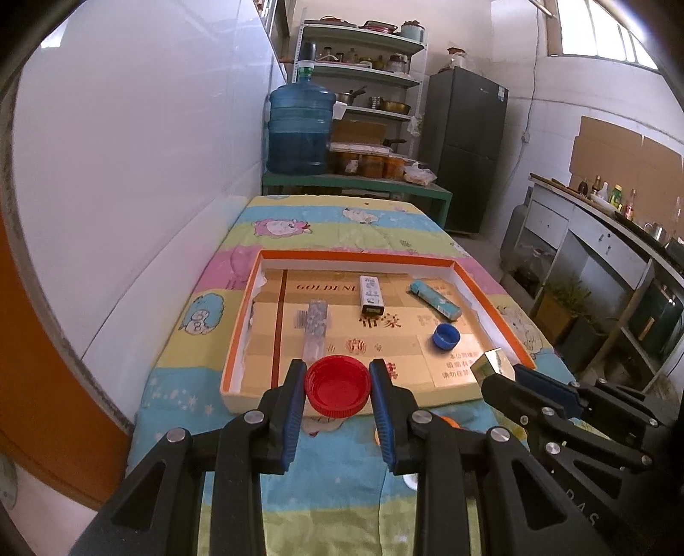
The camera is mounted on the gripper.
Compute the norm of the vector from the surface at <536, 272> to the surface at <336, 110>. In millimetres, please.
1466
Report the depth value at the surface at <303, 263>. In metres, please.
0.366
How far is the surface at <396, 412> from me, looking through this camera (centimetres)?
8.2
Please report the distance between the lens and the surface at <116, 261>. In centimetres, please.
15.9
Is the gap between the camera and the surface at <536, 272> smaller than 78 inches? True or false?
true
